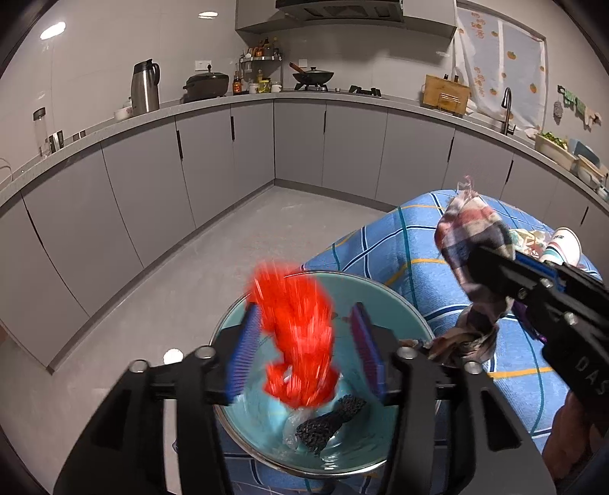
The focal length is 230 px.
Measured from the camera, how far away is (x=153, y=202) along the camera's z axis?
914mm

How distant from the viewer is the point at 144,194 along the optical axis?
0.851 meters

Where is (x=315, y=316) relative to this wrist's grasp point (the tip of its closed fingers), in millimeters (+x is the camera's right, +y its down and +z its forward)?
(6, 4, 2)

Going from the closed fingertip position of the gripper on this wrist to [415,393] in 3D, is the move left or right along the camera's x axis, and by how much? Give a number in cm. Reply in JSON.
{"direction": "right", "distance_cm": 3.3}

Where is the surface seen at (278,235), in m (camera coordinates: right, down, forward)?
(-0.152, -0.081, 1.357)

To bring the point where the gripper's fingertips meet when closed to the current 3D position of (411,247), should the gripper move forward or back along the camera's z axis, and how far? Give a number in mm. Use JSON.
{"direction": "forward", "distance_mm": 166}

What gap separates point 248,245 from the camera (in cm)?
128.3

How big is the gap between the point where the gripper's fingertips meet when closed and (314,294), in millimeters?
14

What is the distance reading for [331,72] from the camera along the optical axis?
139.1 cm

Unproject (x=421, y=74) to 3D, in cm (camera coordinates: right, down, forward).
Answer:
(92.0, -138.6, 129.7)

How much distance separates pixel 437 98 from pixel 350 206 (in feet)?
3.669

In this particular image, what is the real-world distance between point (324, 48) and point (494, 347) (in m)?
2.271

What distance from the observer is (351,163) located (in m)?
1.484

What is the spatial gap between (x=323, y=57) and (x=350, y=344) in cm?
218.1

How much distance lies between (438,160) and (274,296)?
1.470 m

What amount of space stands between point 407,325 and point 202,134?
1.239 m

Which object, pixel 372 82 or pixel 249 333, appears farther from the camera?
pixel 372 82

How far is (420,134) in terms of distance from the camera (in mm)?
1165

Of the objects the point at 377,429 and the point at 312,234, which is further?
the point at 312,234

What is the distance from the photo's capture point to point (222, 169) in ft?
4.183

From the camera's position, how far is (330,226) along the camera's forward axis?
4.756ft

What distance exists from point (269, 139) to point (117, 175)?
113.0cm

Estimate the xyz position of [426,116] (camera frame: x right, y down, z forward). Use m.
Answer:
(0.712, -0.783, 1.082)

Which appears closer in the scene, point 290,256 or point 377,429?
point 377,429

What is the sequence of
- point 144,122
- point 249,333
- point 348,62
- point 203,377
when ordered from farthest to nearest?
point 348,62
point 144,122
point 249,333
point 203,377

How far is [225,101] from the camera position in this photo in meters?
1.064

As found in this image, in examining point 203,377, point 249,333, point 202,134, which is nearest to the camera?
point 203,377
